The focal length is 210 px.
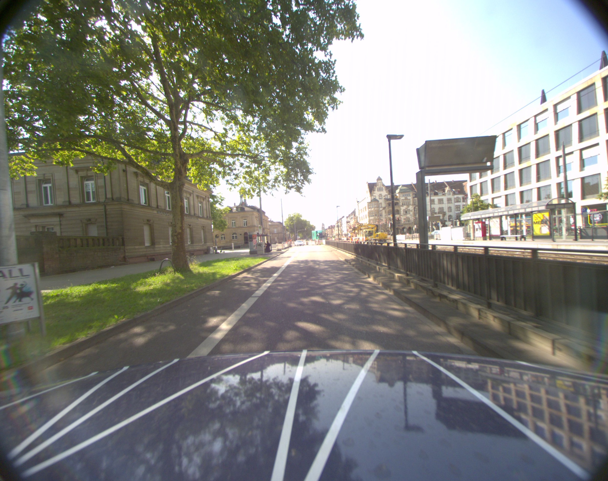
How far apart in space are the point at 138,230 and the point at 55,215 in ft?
19.1

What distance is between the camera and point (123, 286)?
839 centimetres

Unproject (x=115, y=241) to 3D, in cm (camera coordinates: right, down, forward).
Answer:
(-1523, -14, 1717)

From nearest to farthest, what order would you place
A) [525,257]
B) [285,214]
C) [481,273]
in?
[481,273] < [525,257] < [285,214]

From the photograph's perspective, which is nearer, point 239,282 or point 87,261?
point 239,282

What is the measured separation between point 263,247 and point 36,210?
1903 cm

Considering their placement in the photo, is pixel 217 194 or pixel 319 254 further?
pixel 217 194

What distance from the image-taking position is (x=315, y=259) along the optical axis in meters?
16.4

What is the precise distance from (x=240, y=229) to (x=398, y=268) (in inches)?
2295

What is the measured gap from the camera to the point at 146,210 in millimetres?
20219

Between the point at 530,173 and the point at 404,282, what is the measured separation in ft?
150

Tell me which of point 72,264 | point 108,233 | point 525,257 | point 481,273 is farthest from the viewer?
point 108,233

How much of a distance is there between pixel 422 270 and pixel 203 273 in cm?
1004

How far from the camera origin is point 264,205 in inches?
1328

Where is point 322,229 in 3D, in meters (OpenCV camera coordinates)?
(4.59, -3.53, 55.53)

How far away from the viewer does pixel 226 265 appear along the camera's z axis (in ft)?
49.3

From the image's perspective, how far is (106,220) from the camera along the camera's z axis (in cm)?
1753

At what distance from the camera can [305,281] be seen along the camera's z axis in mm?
8394

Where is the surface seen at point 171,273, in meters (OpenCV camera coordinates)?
(-6.58, 1.48, 10.55)

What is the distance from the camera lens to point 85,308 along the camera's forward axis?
18.6ft

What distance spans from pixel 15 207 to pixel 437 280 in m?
30.5

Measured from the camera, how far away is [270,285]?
788 cm

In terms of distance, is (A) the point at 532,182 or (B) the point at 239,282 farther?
(A) the point at 532,182
